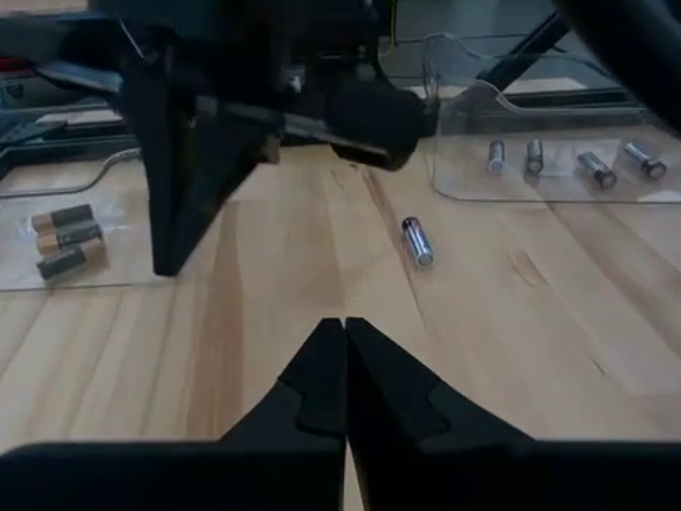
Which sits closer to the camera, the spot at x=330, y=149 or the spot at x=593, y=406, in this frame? the spot at x=593, y=406
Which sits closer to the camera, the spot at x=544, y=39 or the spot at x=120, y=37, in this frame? the spot at x=120, y=37
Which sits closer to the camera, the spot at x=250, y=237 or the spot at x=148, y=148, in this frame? the spot at x=148, y=148
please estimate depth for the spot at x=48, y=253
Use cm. 34.9 centimeters
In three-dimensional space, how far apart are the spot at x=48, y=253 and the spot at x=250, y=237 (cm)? 15.7 centimeters
